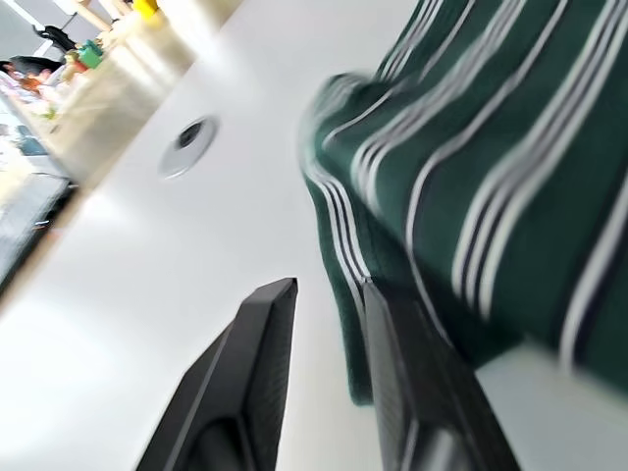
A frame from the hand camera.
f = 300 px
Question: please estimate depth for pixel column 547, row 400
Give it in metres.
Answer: 0.087 metres

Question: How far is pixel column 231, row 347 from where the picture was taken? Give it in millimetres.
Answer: 64 millimetres

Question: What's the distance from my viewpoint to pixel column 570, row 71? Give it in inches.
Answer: 4.2 inches

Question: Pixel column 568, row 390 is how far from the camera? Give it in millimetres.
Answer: 84 millimetres

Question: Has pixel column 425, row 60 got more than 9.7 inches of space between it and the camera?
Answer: No

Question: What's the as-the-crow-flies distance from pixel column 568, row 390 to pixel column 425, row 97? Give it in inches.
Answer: 4.8 inches

